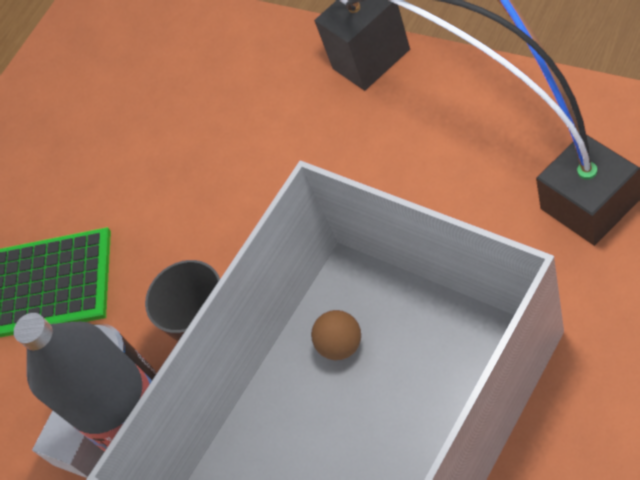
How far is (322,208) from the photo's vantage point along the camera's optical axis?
1203 mm

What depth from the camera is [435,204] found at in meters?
1.27

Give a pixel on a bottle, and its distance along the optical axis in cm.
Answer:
(81, 375), 97.2 cm

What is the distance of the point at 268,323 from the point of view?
1.19m

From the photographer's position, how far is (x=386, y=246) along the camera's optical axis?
1.20m

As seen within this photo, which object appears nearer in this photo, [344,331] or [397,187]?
[344,331]

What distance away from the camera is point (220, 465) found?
3.810ft

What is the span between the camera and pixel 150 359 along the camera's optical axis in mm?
1258

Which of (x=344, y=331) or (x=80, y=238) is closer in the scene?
(x=344, y=331)

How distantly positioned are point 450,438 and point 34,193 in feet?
2.50

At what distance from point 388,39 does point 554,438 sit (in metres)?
0.56

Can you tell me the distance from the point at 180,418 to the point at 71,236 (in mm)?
374

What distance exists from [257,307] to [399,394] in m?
0.18

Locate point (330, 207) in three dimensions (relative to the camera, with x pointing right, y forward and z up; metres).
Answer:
(0.012, 1.187, 0.037)

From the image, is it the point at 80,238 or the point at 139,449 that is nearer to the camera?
the point at 139,449

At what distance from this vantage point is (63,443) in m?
1.17

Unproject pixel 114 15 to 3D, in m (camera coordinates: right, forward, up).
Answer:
(-0.313, 1.584, 0.342)

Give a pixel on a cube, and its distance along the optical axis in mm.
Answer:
(67, 447), 1163 mm

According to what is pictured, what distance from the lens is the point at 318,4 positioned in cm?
238.8
